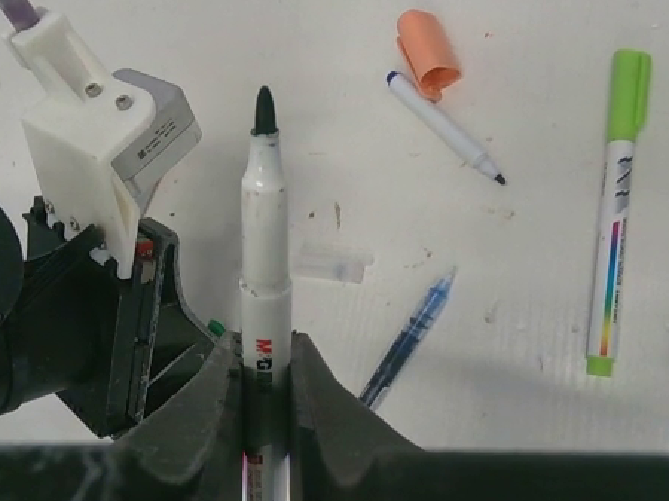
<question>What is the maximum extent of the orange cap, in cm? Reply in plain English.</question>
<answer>Best guess, 4.2 cm.</answer>
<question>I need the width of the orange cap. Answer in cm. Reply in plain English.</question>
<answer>I'd estimate 2.3 cm.</answer>
